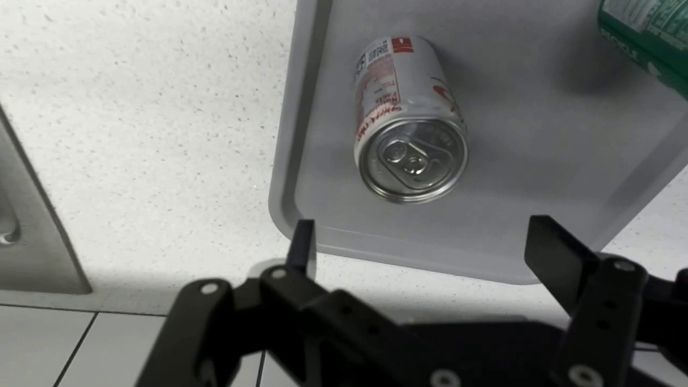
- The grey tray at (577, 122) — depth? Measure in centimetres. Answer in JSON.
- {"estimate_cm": 29.1}
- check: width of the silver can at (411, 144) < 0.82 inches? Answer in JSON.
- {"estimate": false}
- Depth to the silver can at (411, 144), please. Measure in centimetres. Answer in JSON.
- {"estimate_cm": 18.0}
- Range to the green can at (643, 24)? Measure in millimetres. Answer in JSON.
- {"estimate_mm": 198}
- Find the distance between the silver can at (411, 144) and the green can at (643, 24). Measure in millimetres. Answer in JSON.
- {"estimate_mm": 136}
